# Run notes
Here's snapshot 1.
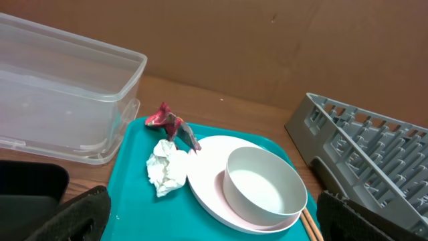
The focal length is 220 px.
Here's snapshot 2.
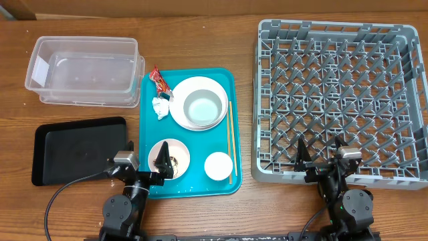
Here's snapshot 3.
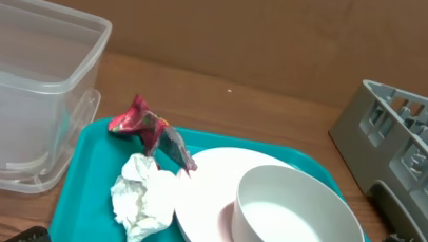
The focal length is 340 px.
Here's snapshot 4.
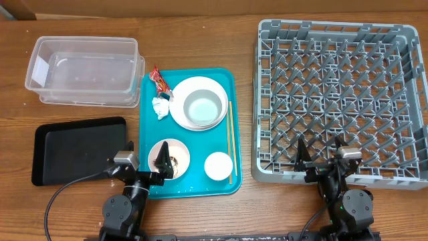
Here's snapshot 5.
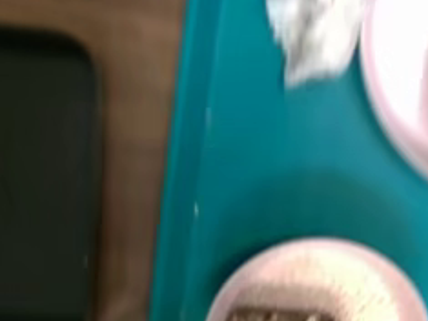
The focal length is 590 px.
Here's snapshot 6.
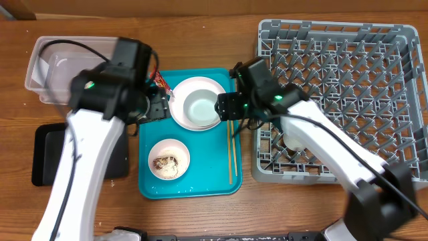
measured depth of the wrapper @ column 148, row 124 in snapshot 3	32.4 centimeters.
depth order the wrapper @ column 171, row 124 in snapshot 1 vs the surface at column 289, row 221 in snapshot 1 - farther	The wrapper @ column 171, row 124 in snapshot 1.
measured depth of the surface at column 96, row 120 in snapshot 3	37.4 centimeters.
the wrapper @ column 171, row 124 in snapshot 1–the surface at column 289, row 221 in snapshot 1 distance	20.8 centimeters.
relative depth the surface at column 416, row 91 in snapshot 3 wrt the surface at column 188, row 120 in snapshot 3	21.8 centimeters.
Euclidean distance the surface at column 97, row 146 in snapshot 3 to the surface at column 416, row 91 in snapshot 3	63.8 centimeters.
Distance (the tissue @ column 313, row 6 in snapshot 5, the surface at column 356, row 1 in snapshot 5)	2.1 centimeters.
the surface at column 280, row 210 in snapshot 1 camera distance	31.8 centimeters.
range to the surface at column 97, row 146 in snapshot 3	36.4 centimeters.
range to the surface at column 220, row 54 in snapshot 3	61.0 centimeters.
